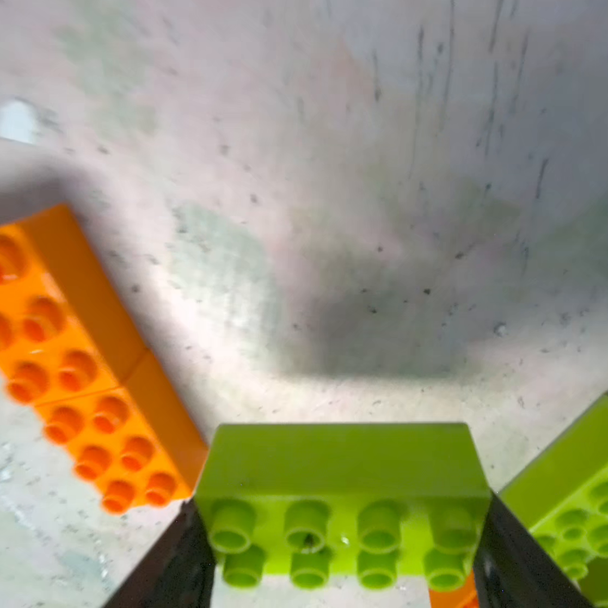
Prompt: After a vertical flip (top swapped with bottom), which half of the image would the orange brick seen at (21,282) be in, right or left?
Response: left

Prompt: Suppose someone rolled the lime-green studded plastic brick seen at (319,500) directly at the orange brick seen at (21,282). Would it head toward the right or left of the photo?
Response: left

Prompt: Cropping away the lower part of the picture bit by bit, which of the lime-green studded plastic brick seen at (319,500) or the orange brick seen at (21,282) is the last to remain?
Response: the orange brick

